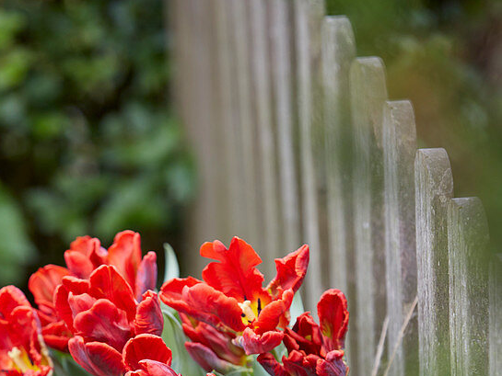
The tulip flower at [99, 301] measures ninety-five millimetres across.
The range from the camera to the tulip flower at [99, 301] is one thousand twenty-seven millimetres.
